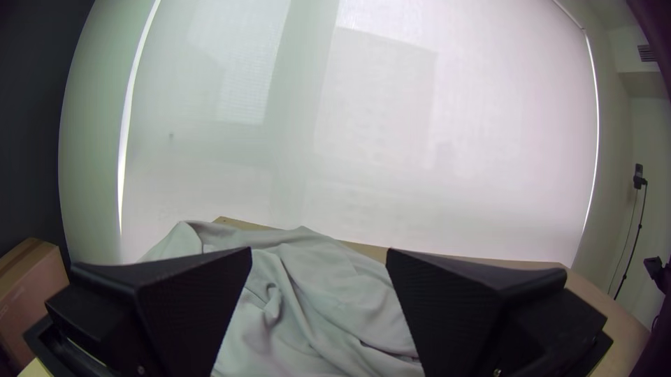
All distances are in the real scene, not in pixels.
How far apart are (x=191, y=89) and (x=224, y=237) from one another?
0.414 metres

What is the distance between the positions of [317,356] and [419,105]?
22.38 inches

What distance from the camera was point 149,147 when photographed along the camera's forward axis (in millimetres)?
567

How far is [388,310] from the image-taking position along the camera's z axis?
314 mm

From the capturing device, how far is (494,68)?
50.8 centimetres

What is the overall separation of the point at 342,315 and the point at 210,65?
0.642 m

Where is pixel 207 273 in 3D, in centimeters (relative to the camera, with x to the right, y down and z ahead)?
(-3.5, 2.6, 6.7)

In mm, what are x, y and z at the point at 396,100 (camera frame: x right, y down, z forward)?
(186, -222, 541)

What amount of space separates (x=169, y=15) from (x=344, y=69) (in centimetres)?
60.6

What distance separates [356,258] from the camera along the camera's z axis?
1.537ft

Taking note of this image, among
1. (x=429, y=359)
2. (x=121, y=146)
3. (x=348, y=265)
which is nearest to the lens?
(x=429, y=359)

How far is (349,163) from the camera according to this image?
566 mm

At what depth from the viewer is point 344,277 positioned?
388mm

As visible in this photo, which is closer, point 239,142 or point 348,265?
point 348,265

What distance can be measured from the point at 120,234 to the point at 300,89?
2.503ft

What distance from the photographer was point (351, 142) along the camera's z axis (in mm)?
559

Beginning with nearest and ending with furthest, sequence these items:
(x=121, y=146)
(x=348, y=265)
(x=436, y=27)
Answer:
(x=348, y=265) < (x=436, y=27) < (x=121, y=146)

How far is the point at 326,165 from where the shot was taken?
56.8cm

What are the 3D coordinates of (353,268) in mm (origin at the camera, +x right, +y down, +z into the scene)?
(59, 139, 418)

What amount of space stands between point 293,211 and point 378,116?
30.8 centimetres

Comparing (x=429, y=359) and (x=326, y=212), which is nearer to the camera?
(x=429, y=359)

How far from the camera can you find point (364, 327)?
0.271 meters

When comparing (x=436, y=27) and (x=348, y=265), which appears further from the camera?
(x=436, y=27)
